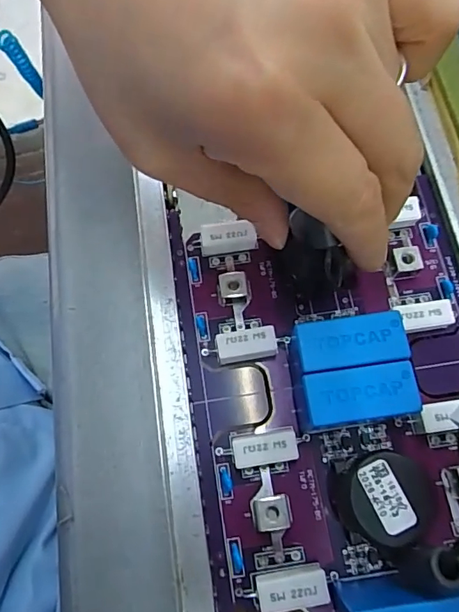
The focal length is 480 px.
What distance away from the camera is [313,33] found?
3.97 inches

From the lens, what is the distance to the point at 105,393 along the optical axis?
6.67 inches

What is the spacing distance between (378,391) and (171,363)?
7.3 cm

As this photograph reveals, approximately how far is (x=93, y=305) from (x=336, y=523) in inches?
4.56

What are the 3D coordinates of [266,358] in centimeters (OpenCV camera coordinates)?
(1.4, 2.0, 18.4)

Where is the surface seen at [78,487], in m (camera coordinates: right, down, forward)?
(-0.050, 0.060, 0.159)

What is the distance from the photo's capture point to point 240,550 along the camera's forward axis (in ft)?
0.533

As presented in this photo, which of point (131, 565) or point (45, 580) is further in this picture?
point (45, 580)

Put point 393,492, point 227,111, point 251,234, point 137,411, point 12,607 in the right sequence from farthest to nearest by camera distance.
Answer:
point 12,607, point 251,234, point 137,411, point 393,492, point 227,111

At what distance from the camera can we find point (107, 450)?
0.162 meters

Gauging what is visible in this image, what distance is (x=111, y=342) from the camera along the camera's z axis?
17.6cm

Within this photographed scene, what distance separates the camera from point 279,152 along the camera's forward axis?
0.110 metres

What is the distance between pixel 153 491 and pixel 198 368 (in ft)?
0.155

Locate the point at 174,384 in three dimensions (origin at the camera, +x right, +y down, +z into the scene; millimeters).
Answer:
(-20, 28, 175)

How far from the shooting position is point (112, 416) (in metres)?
0.166

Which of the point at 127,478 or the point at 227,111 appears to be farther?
the point at 127,478

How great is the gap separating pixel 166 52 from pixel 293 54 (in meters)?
0.028

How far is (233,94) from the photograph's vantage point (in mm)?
102

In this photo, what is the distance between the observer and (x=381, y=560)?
161mm

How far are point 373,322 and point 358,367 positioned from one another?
1.6cm

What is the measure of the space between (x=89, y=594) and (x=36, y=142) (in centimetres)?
49.6

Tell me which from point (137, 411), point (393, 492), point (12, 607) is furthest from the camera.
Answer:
point (12, 607)

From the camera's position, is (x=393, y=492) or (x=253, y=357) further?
(x=253, y=357)
